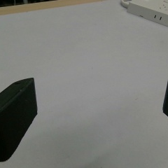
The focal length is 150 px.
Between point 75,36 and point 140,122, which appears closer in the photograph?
point 140,122

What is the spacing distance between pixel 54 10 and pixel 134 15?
192 mm

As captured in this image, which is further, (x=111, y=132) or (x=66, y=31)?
(x=66, y=31)

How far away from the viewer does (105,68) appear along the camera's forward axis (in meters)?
0.231

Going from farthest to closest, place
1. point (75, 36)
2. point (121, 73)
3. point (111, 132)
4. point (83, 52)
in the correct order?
point (75, 36)
point (83, 52)
point (121, 73)
point (111, 132)

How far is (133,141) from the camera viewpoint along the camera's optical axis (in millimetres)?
159

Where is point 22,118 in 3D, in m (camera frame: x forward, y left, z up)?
(0.080, 0.032, -0.018)

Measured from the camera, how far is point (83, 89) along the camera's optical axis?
0.204 meters

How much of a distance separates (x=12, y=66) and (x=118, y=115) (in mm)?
165

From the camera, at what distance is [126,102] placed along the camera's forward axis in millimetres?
192

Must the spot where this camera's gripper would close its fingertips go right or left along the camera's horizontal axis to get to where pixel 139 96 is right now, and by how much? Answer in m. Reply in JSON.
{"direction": "right", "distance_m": 0.059}

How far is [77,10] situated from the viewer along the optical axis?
0.364m

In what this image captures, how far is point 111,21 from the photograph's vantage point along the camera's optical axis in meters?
0.335

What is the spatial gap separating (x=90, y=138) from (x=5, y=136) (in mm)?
107

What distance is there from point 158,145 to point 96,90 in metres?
0.097

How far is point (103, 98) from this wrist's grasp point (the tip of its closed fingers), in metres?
0.083

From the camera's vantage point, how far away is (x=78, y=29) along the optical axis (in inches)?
11.98

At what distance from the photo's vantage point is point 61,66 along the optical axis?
0.760 feet

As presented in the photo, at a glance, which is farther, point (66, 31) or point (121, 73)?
point (66, 31)

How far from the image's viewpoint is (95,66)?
0.234m

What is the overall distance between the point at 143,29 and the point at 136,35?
35 mm

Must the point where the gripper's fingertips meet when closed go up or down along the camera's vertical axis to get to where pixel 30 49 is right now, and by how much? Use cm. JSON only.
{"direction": "up", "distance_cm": 6.4}

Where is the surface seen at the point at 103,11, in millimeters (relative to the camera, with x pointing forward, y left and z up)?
(365, -47, 175)

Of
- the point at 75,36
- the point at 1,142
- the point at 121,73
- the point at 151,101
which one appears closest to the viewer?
the point at 1,142

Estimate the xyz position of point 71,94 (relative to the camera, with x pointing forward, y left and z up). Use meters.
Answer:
(0.197, 0.016, -0.014)

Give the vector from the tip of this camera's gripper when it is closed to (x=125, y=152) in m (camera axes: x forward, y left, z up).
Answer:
(0.038, -0.028, -0.062)
